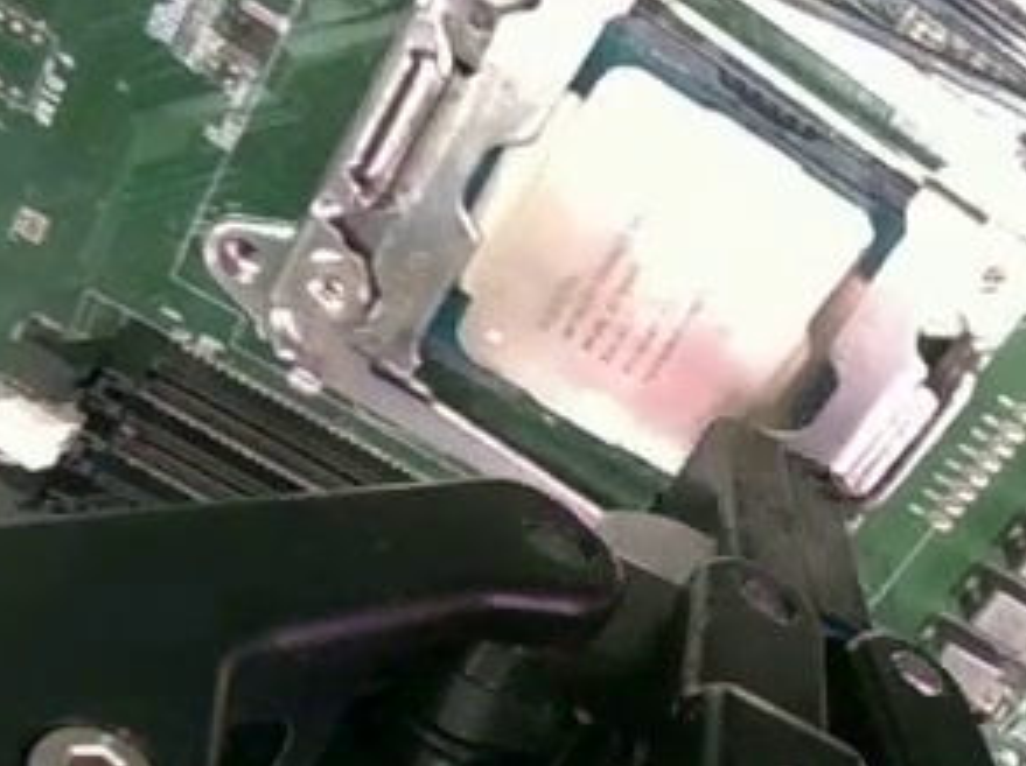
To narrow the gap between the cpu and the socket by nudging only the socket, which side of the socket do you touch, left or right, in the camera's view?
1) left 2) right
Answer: 1
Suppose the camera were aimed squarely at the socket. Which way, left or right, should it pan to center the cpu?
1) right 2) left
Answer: 1
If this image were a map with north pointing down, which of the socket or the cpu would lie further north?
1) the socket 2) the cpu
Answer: 2
